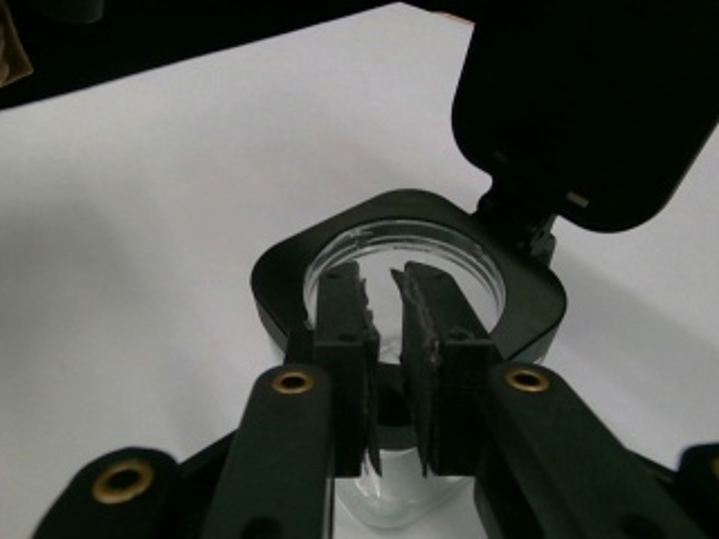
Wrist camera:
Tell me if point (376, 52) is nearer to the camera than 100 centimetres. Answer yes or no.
yes
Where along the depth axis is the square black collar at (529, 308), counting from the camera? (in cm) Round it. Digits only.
12
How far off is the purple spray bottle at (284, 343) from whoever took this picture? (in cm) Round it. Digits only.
purple spray bottle not found
